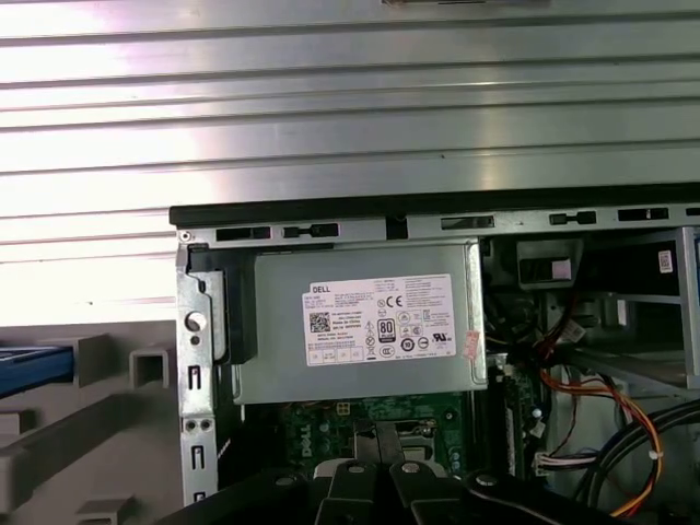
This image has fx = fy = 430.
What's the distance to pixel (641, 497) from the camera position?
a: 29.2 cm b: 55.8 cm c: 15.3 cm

a

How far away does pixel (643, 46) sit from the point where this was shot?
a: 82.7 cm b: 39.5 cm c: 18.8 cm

b

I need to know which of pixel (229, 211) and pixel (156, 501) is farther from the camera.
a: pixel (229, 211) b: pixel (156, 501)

b

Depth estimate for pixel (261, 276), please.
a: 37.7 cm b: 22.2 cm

b

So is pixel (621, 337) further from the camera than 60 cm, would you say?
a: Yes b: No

b

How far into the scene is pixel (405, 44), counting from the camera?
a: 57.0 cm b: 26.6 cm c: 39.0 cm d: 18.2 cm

c

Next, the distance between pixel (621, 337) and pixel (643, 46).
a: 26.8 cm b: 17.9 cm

a

